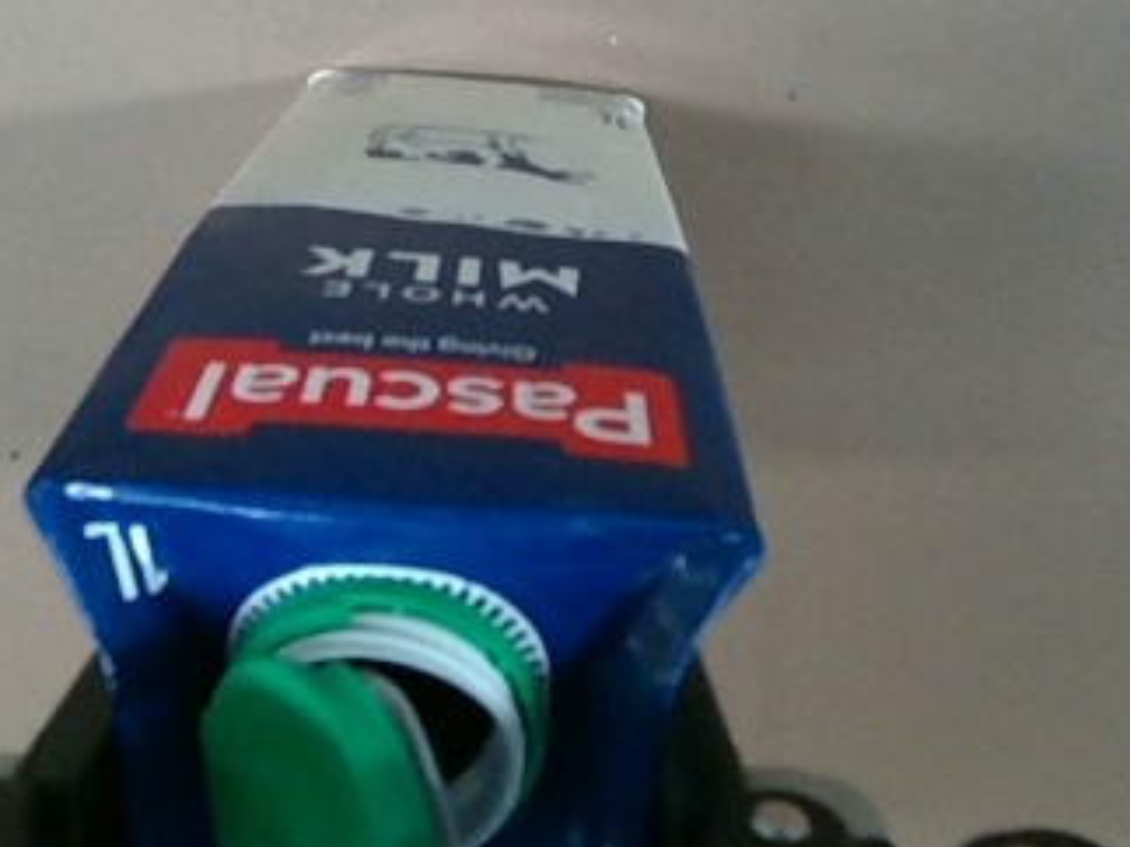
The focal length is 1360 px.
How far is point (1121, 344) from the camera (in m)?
0.32
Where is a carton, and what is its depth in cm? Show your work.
Position in the image: (407, 425)
Edges: (62, 563), (758, 554)
Span in the image = √((758 - 62)² + (563 - 554)²) = 696 px
Physical span ≈ 6.2 cm
Distance from the camera = focal length · physical span / span in the image = 1360 · 6.2 / 696 = 12.1 cm
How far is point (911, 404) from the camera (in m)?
0.32
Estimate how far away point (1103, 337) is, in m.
0.31
